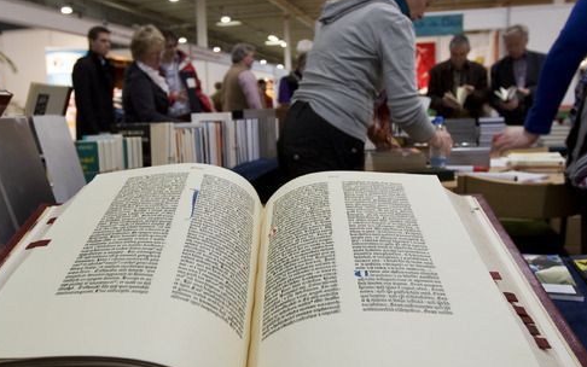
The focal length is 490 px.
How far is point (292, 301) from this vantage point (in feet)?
1.50

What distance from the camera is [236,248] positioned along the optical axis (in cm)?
54

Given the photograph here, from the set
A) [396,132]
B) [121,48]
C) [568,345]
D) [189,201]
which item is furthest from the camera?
[121,48]

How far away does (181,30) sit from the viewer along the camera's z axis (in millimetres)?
15070

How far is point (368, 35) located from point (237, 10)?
13045mm

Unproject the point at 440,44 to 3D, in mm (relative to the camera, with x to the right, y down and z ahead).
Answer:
(1940, -1856, 6559)

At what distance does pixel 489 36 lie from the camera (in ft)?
21.1

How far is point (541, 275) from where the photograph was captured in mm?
786

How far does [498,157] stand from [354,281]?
247 centimetres

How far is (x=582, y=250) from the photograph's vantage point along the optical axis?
4.75 feet

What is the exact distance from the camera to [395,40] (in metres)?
1.58

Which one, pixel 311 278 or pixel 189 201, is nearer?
pixel 311 278

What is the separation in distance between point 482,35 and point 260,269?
6.98 metres

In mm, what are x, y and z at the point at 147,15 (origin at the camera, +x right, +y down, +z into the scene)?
(-4014, -4645, 13146)

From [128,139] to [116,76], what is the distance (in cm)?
157

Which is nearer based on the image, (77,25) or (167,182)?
(167,182)

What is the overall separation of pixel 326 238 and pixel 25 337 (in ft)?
0.96

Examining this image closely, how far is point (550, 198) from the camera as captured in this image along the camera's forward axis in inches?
59.4

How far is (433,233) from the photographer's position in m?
0.55

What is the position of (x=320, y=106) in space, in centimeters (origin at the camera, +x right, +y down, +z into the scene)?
(9, -27, 174)

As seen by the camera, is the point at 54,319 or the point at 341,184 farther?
the point at 341,184

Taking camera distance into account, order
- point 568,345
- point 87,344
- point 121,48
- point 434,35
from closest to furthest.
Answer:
point 87,344
point 568,345
point 434,35
point 121,48

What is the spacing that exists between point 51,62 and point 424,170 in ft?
19.0
